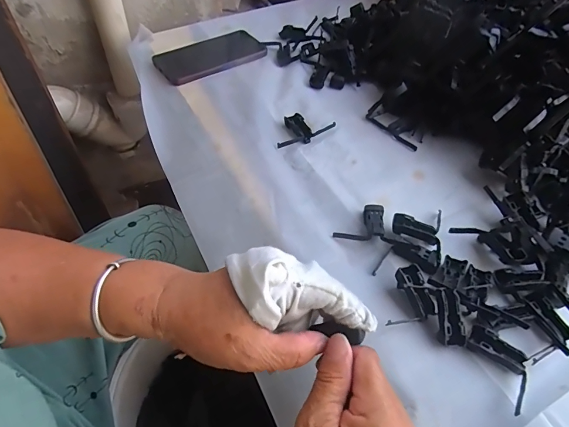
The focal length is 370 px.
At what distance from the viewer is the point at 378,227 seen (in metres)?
0.367

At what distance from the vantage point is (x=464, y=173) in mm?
444

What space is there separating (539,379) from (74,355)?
43.6 centimetres

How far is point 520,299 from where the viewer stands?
33.8 centimetres

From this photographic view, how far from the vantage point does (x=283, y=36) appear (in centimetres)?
62.4

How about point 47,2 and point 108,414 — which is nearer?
point 108,414

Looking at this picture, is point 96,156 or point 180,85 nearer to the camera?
point 180,85

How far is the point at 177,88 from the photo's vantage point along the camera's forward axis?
1.723 feet

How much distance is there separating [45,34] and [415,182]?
649 mm

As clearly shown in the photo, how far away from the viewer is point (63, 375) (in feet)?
1.268

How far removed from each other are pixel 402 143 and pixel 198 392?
0.456m

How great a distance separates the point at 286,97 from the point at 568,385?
0.433 meters

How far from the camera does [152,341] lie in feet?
1.831

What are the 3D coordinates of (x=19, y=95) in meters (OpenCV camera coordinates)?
(-0.444, -0.198, 0.618)

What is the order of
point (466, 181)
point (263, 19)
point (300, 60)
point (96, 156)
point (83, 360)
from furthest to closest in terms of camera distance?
point (96, 156) → point (263, 19) → point (300, 60) → point (466, 181) → point (83, 360)

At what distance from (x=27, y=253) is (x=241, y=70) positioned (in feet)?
1.312

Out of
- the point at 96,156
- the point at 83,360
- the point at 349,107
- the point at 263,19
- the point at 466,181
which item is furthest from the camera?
the point at 96,156

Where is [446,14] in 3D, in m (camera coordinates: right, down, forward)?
(0.205, -0.251, 0.466)

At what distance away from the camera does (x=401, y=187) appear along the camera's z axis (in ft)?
1.402

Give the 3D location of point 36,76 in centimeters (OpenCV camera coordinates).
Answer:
(-40.5, -22.4, 60.4)

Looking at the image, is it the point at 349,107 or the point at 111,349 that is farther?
the point at 349,107

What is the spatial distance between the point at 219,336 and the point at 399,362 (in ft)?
0.548

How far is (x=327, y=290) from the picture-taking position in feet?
0.753
